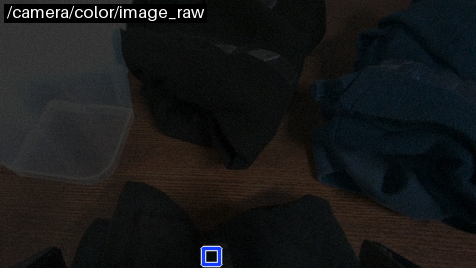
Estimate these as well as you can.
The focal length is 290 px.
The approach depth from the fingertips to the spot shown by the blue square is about 2 inches.
